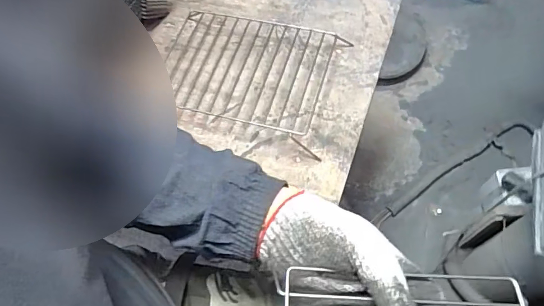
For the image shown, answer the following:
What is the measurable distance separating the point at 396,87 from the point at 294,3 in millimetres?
602

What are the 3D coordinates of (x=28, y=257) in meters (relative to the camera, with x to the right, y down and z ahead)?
(-0.141, 0.061, 0.240)

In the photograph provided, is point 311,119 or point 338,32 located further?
point 338,32

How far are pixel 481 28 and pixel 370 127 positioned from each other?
1.914 feet

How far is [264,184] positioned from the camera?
0.38 meters

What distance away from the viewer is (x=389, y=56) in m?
1.23

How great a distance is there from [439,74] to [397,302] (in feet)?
3.61

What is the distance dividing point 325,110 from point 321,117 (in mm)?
13

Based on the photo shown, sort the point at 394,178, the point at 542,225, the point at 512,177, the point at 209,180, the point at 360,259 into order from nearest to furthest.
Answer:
the point at 360,259 < the point at 209,180 < the point at 542,225 < the point at 512,177 < the point at 394,178

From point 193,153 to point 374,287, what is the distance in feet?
0.69

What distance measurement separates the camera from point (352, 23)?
681 mm

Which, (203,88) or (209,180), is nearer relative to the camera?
(209,180)

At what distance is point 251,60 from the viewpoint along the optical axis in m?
0.65

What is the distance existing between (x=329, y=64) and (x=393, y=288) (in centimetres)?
41.8

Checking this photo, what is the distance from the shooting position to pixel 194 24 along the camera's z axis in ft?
2.30

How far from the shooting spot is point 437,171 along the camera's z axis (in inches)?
42.37

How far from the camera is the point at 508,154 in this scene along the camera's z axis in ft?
3.55

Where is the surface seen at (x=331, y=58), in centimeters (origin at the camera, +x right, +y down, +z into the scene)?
(9.4, -14.8, 64.2)

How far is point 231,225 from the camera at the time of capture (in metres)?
0.36

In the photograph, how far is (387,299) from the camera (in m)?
0.29

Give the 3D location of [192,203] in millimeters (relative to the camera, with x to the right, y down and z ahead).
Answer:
(-75, 48, 385)

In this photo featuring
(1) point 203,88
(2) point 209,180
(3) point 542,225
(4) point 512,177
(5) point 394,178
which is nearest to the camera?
(2) point 209,180

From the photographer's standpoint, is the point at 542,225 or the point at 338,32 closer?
the point at 542,225
